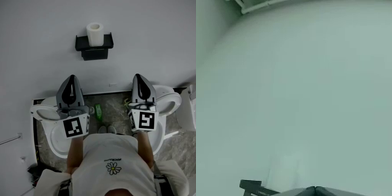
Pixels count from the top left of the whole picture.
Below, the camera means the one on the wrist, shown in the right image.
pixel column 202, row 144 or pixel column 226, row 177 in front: pixel column 226, row 177
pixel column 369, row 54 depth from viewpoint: 53 cm
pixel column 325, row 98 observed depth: 46 cm
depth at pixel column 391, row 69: 44 cm
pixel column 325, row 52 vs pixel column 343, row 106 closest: pixel column 343, row 106
